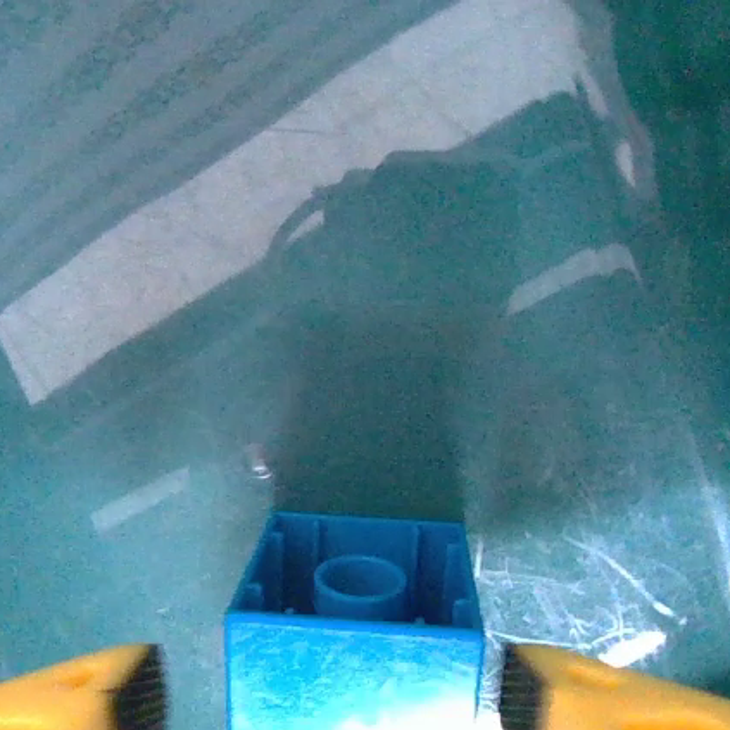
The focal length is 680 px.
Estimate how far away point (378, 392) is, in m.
0.104
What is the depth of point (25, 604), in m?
0.121
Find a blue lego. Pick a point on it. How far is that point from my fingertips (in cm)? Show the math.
Where the fingertips would meet: pixel (332, 678), depth ≈ 9.3 cm
Blue lego: pixel (352, 622), depth ≈ 8.1 cm
Forward = object depth - fingertip depth = 8.1 - 9.3 = -1.2 cm
Right of the fingertips ≈ 0.2 cm
Down from the fingertips ≈ -1.1 cm
Distance = √(forward² + right² + down²) = √((-1.2)² + 0.2² + (-1.1)²) = 1.6 cm
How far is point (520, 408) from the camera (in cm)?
10.2
